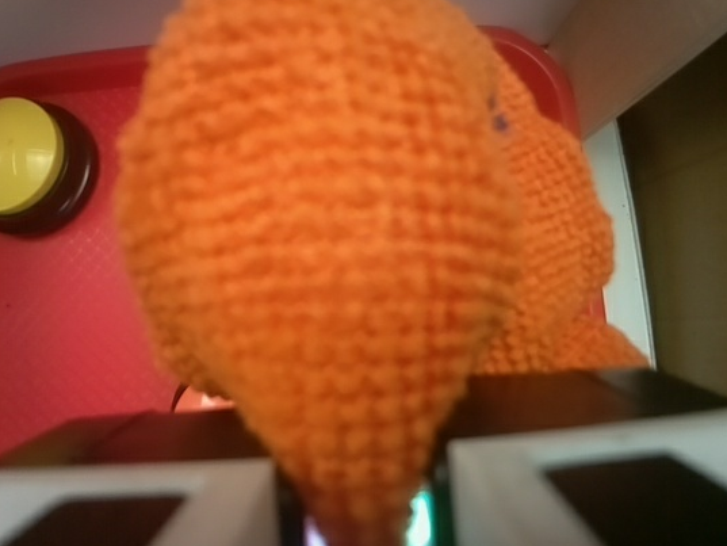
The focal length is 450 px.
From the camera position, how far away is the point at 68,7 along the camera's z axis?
0.792 feet

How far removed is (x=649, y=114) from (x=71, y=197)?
0.374 meters

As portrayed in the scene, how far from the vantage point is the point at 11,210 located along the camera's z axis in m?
0.248

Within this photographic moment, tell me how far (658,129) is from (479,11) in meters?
0.138

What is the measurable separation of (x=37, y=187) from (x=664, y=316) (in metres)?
0.397

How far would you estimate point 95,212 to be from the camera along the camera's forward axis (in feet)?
0.906

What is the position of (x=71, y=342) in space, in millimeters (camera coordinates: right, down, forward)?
(-179, 42, 265)

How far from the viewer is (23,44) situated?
0.259 meters

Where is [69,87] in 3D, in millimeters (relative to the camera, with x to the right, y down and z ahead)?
(-194, -123, 282)

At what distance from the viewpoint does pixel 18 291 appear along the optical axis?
268 mm

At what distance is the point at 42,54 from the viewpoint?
0.272 meters

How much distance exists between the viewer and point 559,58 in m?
0.294

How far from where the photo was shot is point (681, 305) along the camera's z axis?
0.272m

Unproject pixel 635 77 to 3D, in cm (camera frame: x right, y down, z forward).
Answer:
(15.1, -10.9, 23.8)

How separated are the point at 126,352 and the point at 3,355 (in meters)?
0.082

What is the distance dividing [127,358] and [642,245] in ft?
1.118

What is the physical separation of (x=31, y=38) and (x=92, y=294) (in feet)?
0.538

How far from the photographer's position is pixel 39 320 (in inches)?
10.47
